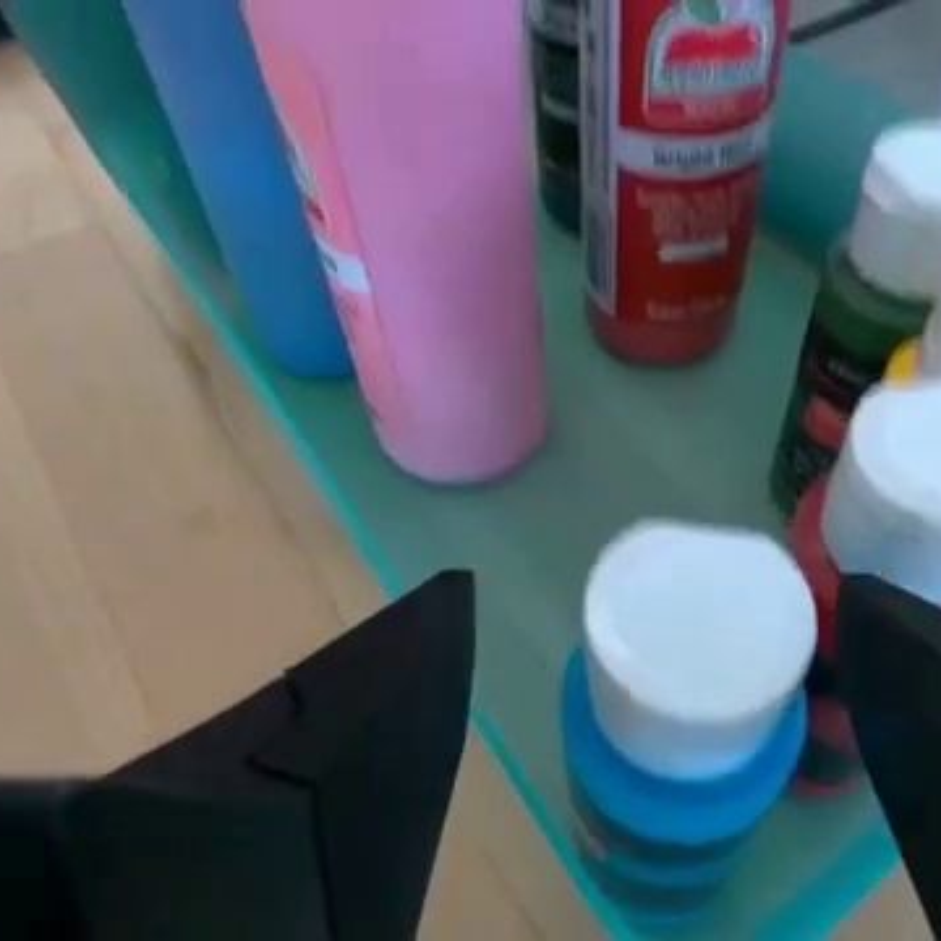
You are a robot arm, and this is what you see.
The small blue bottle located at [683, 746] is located 0.7 inches from the end effector's fingertips.
